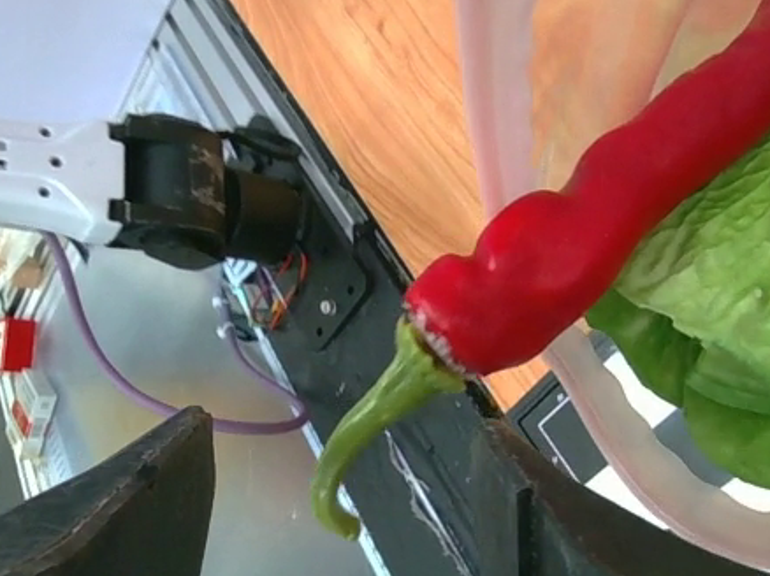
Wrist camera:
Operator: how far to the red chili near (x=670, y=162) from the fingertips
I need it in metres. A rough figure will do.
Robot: 0.08 m
